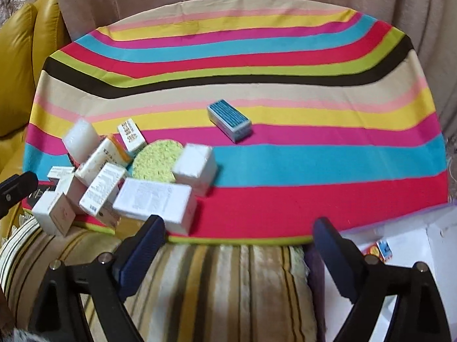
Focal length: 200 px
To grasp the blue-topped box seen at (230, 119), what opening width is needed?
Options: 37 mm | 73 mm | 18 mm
37 mm
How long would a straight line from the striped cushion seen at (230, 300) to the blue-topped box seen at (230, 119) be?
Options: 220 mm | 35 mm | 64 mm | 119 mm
220 mm
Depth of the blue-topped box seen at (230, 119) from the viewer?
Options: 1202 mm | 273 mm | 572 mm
273 mm
